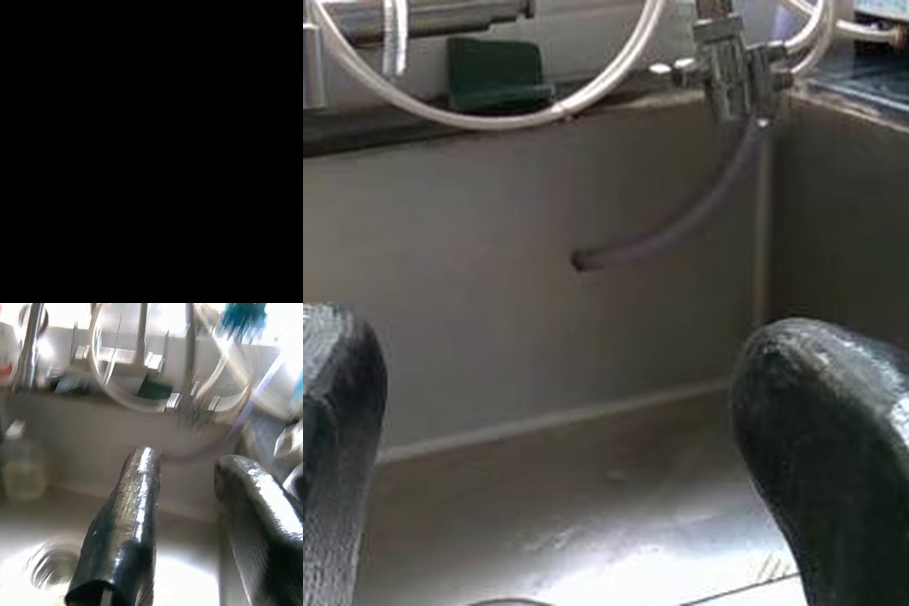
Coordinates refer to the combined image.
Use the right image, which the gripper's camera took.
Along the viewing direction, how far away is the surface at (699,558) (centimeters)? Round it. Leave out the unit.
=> 53
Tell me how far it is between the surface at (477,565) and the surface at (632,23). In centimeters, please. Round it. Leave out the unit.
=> 37
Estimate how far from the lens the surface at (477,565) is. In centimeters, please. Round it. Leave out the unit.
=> 53
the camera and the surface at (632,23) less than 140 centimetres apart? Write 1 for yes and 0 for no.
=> 1
